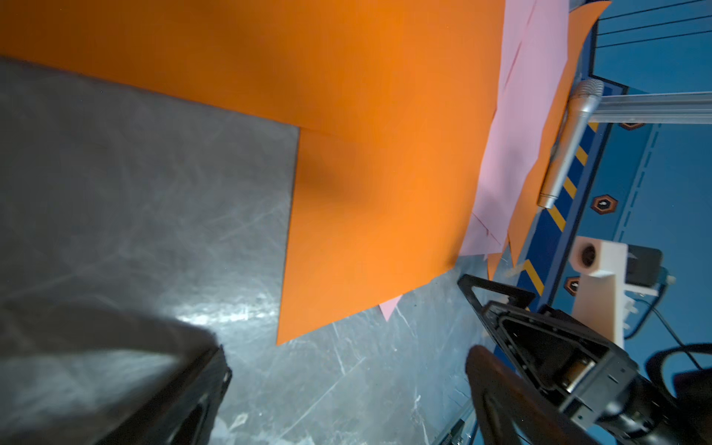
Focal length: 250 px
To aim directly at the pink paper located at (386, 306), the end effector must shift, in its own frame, down.
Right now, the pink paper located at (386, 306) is 3.6 in from the gripper tips.
